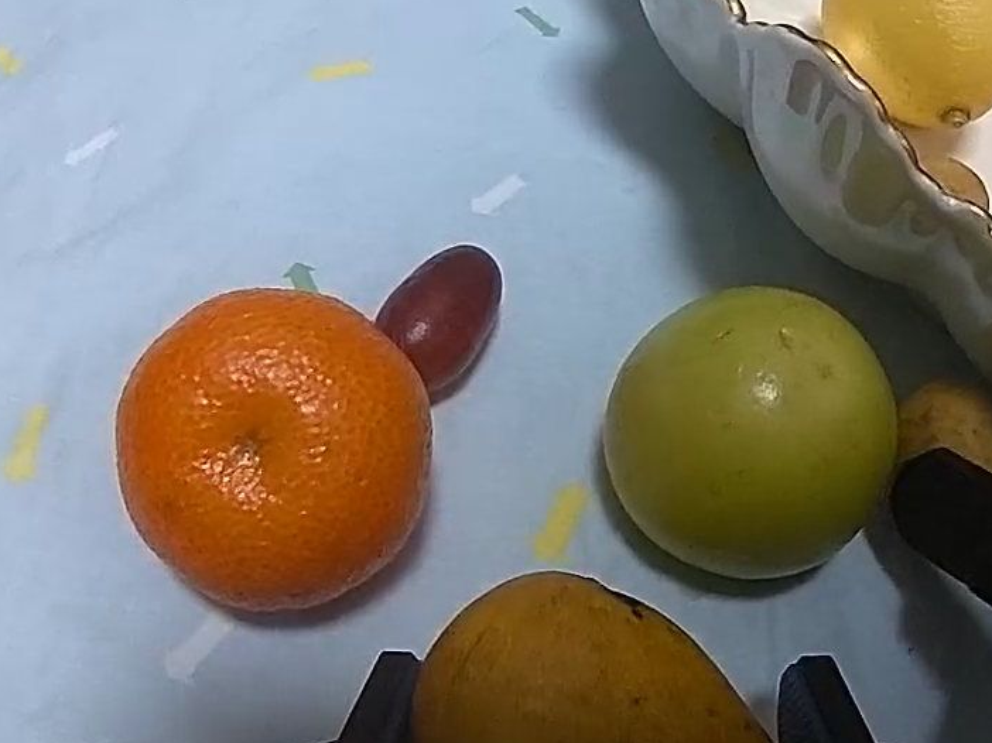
To make the centring error on the green apple worse, should the camera be rotated left or right?
Answer:
left
Panning which way, left or right, would bring the green apple through the centre of the view before it exits?
Answer:
right
